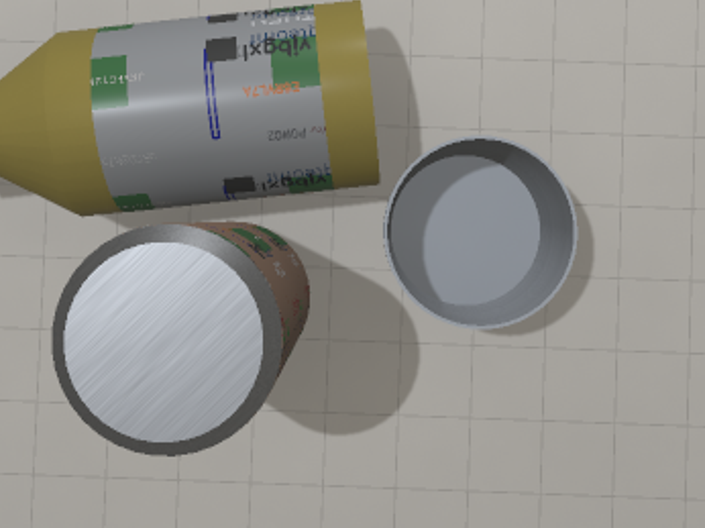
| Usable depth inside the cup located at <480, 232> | 1.8 inches |
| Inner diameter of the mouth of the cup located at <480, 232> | 2.3 inches |
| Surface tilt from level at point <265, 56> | 22 deg |
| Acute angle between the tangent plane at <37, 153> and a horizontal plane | 39 deg |
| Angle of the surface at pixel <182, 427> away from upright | 89 deg |
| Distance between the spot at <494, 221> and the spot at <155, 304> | 6.4 inches |
